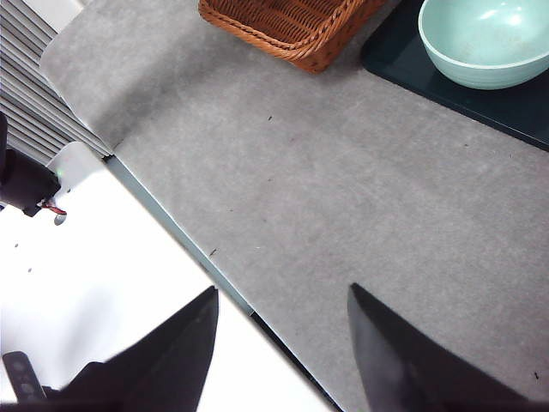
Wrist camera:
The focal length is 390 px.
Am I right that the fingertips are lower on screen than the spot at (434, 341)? Nope.
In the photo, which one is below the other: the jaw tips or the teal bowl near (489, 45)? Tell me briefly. The jaw tips appear below the teal bowl near (489, 45) in the photo.
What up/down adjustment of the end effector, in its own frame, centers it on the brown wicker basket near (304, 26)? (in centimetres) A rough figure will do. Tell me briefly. Move 10 cm up.
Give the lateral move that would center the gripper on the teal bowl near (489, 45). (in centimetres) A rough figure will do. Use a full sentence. Relative to the jaws, the side-to-side position of the teal bowl near (489, 45) is 19 cm to the right.
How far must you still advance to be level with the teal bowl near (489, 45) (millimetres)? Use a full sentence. In the pointing direction, the distance still to close between the jaws and the teal bowl near (489, 45) is 281 mm.
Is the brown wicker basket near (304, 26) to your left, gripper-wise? nope
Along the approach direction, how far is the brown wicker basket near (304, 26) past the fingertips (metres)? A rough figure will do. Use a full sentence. The axial distance from the jaws to the brown wicker basket near (304, 26) is 0.39 m.
